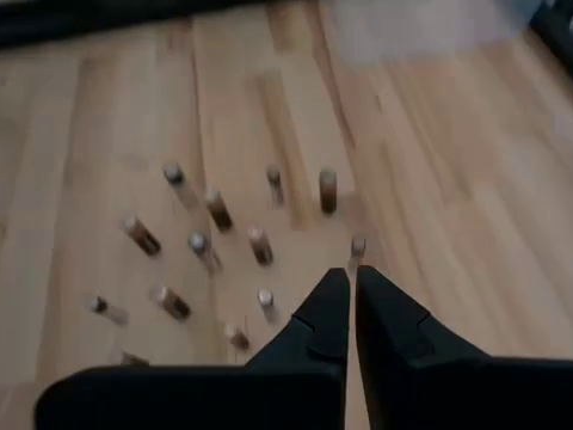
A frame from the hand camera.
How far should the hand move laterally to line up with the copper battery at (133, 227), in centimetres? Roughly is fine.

Looks like 14 cm to the left.

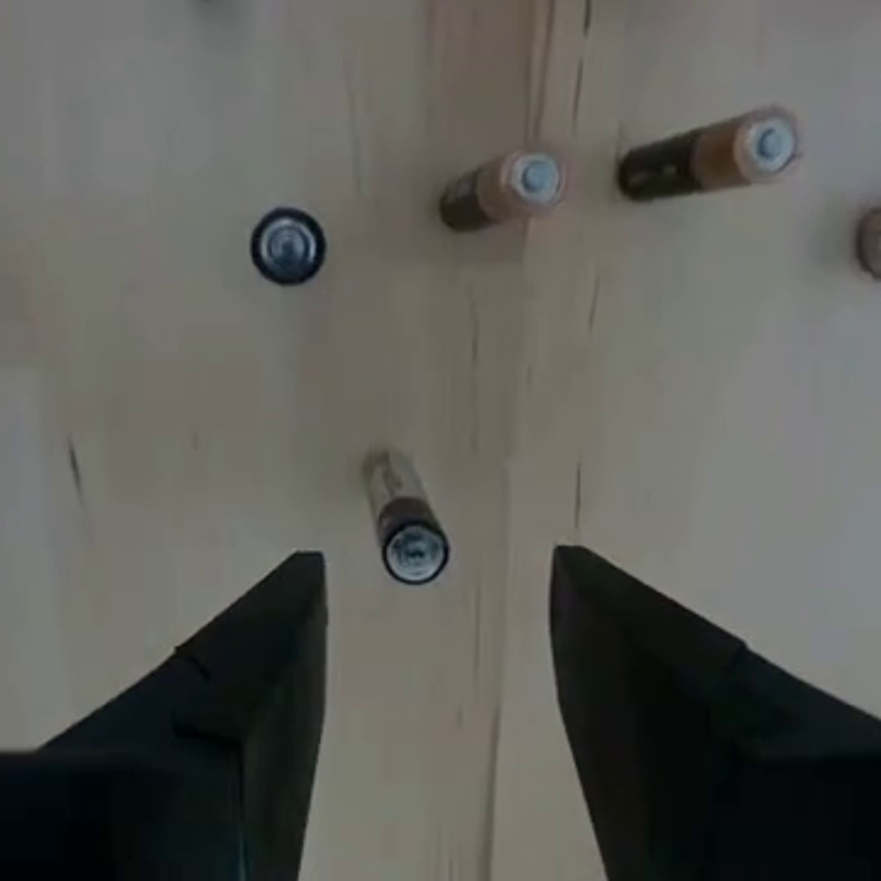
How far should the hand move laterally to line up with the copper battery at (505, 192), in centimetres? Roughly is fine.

Looks like 1 cm to the right.

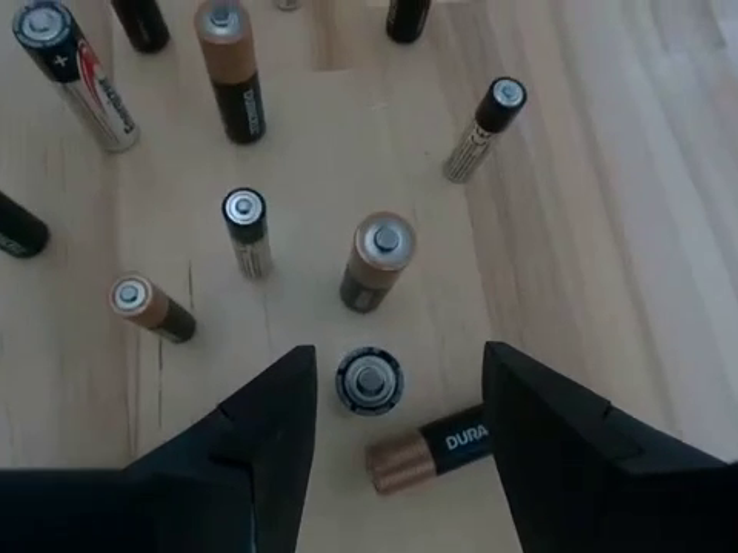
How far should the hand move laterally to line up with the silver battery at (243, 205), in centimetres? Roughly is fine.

Looks like 3 cm to the left.

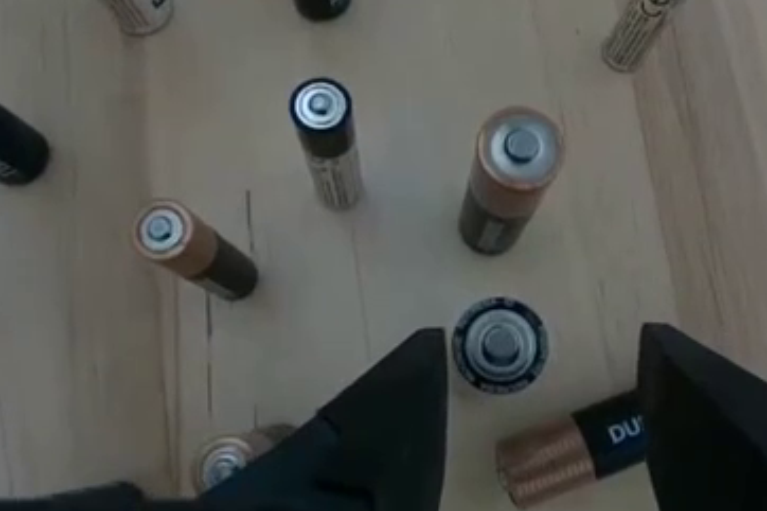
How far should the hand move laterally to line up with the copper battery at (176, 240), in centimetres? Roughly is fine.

Looks like 5 cm to the left.

